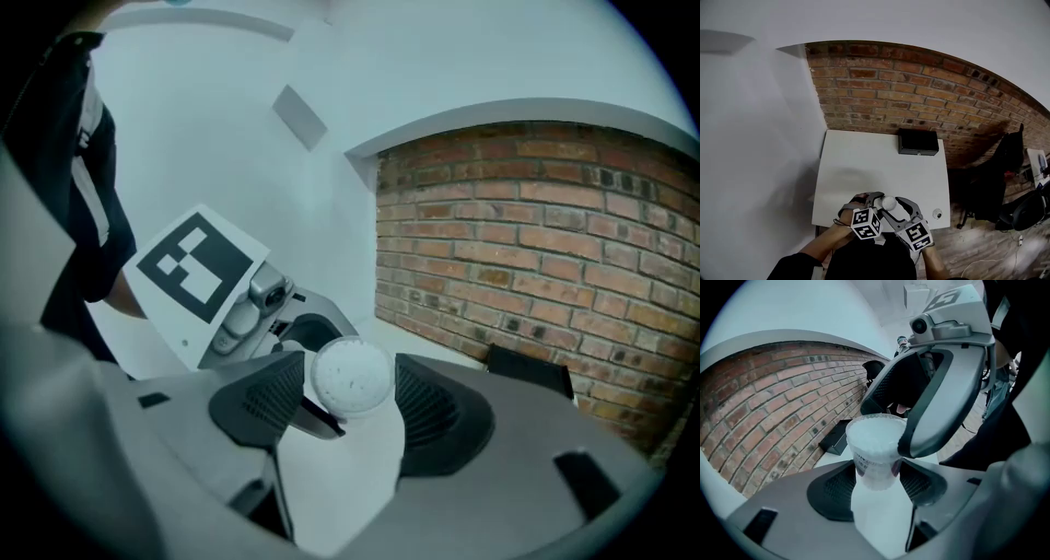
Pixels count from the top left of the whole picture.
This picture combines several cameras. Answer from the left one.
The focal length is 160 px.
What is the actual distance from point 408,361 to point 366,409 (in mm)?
74

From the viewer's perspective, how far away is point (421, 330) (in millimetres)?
560

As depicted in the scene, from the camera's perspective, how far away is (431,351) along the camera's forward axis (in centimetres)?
48.4

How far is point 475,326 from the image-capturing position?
413 mm

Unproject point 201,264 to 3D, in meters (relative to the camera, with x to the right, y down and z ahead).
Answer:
(-0.104, -0.008, 0.094)

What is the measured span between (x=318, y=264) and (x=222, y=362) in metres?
0.505

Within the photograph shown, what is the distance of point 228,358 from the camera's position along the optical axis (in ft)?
0.340

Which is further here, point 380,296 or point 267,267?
point 380,296

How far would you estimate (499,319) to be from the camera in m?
0.358

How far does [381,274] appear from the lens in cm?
66.6

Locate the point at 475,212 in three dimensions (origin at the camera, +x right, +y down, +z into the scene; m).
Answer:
(0.351, -0.177, 0.370)

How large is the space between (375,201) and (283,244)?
0.397m

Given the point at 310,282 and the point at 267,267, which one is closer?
the point at 267,267

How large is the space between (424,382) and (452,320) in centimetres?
52.7

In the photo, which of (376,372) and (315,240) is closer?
(376,372)

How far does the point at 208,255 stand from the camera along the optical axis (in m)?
0.098

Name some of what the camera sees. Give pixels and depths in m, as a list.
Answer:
- lid (350, 377): 0.110 m

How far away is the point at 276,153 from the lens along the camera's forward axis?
491 mm
